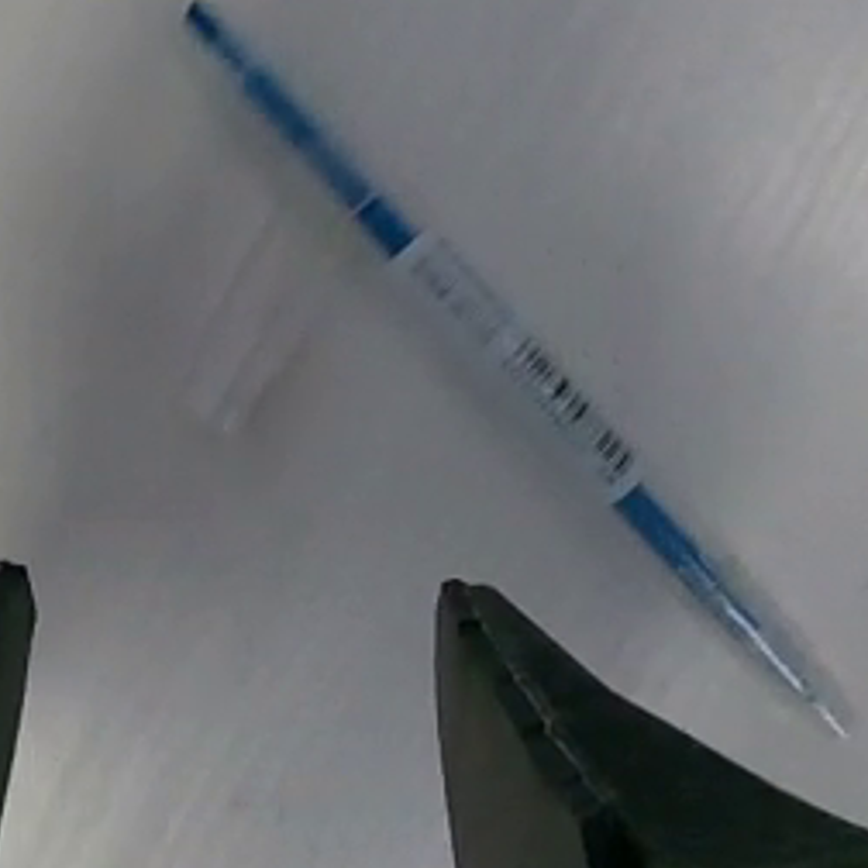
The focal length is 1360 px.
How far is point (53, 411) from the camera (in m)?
0.196
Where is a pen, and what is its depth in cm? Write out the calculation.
Position in the image: (421, 256)
Edges: (191, 4), (846, 721)
Size in the image = √((846 - 191)² + (721 - 4)²) = 971 px
Real size ≈ 14.7 cm
Distance from the camera = focal length · real size / size in the image = 1360 · 14.7 / 971 = 20.6 cm
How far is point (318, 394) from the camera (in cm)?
19.9
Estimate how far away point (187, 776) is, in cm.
20.4
